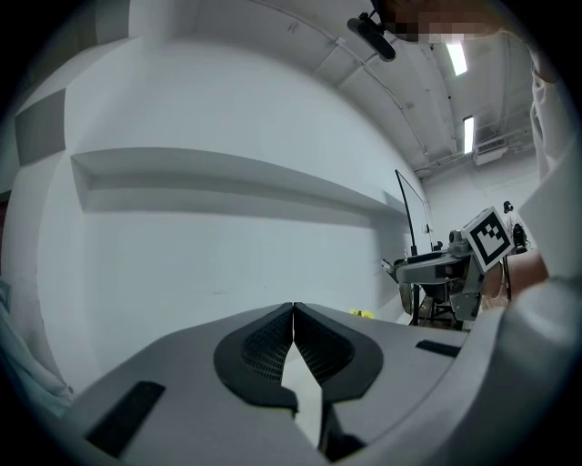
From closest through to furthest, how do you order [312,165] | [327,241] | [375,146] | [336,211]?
[312,165]
[327,241]
[336,211]
[375,146]

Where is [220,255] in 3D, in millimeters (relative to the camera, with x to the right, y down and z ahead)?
(-260, 84, 470)

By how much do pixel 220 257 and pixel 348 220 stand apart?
0.79 meters

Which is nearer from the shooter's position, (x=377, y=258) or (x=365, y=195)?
(x=365, y=195)

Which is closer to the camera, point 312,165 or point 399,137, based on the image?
point 312,165

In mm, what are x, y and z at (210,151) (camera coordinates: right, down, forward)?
(-252, -254, 357)

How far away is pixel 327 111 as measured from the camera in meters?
0.83

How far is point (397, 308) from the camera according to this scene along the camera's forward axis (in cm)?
108.4

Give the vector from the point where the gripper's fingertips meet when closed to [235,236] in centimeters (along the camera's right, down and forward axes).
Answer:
(-22.2, -3.9, 40.2)

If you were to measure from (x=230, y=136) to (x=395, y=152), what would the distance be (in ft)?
8.76

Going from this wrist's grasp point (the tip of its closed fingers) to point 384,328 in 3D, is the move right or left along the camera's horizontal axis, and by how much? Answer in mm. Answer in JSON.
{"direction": "right", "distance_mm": 45}

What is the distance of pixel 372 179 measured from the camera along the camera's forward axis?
900mm

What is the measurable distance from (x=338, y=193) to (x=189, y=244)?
0.76 meters

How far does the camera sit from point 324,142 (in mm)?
671

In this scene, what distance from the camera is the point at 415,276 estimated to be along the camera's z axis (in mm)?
154

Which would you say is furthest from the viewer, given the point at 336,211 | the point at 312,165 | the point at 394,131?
the point at 394,131

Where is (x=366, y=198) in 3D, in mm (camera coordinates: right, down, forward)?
(505, -224, 830)

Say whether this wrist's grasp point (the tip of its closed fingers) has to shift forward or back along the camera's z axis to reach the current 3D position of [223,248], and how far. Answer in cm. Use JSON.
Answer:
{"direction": "forward", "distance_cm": 36.9}

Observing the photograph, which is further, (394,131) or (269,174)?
(394,131)

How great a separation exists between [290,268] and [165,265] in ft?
1.61

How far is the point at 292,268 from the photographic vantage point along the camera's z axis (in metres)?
0.60

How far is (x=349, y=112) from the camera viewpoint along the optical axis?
1099 mm

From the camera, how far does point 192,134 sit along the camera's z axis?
0.33 meters

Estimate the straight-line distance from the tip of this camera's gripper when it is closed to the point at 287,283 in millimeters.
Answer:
498

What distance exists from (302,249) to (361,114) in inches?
78.06

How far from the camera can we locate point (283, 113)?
0.56 m

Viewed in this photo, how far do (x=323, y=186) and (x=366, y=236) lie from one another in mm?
569
